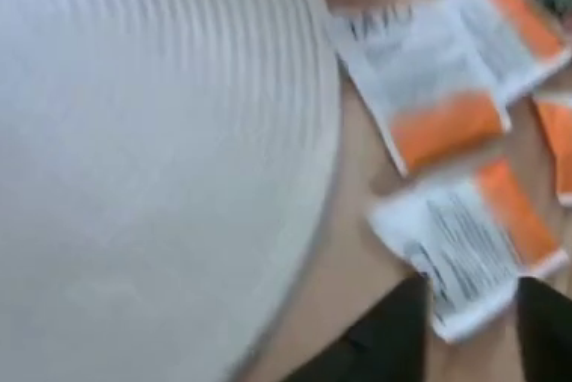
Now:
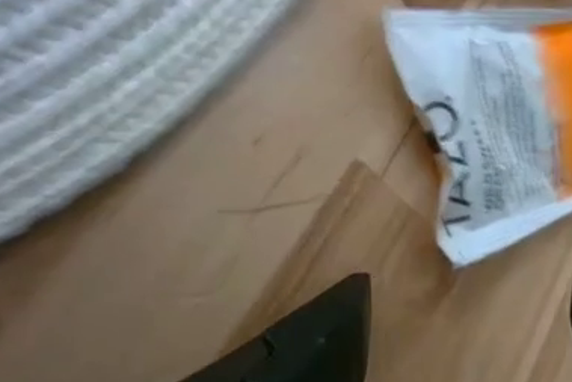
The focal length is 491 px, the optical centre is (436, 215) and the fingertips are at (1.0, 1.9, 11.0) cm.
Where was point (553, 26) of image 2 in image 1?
[484, 167]
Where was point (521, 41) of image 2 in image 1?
[463, 186]
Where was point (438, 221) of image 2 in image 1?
[434, 319]
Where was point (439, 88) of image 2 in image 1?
[414, 241]
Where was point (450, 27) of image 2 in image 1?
[412, 200]
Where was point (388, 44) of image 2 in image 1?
[375, 231]
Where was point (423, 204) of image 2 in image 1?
[424, 312]
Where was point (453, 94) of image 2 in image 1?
[424, 241]
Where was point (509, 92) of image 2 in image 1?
[463, 223]
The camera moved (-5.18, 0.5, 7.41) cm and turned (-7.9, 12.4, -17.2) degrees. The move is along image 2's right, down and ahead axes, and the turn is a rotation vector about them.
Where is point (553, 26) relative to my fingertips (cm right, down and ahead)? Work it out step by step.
Same point in image 1: (484, 167)
Lens distortion: small
Corrected for the turn = (484, 167) rotated by (7.9, -12.4, 17.2) degrees = (401, 99)
Shift in x = 401 - 553 = -152 px
Pixels from centre = 401 - 436 = -35 px
Depth = (focal length × move right - pixels from centre × move ahead) / shift = (491 × (-5.18) - (-35) × 7.41) / (-152) = (-2543.38 - (-259.35)) / (-152) = -2284.03 / (-152) = 15.0 cm
Right of the camera = (x - centre x) × depth / focal length = (553 - 436) × 15.0 / 491 = 3.6 cm
Down from the camera = (y - centre y) × depth / focal length = (26 - 215) × 15.0 / 491 = -5.8 cm
Offset = (right, down, depth) - fingertips = (3.6, -5.8, 15.0) - (1.0, 1.9, 11.0) = (2.6, -7.7, 4.0) cm
If I closed now, would that point be between the fingertips? no
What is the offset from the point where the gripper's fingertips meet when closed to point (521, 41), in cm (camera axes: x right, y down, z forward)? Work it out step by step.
Same point in image 1: (463, 186)
Lens distortion: small
Corrected for the turn = (463, 186) rotated by (7.9, -12.4, 17.2) degrees = (375, 111)
Shift in x = 375 - 521 = -146 px
Pixels from centre = 375 - 436 = -61 px
Depth = (focal length × move right - pixels from centre × move ahead) / shift = (491 × (-5.18) - (-61) × 7.41) / (-146) = (-2543.38 - (-452.01)) / (-146) = -2091.37 / (-146) = 14.3 cm
Right of the camera = (x - centre x) × depth / focal length = (521 - 436) × 14.3 / 491 = 2.5 cm
Down from the camera = (y - centre y) × depth / focal length = (41 - 215) × 14.3 / 491 = -5.1 cm
Offset = (right, down, depth) - fingertips = (2.5, -5.1, 14.3) - (1.0, 1.9, 11.0) = (1.5, -7.0, 3.3) cm
If I closed now, would that point be between the fingertips? no
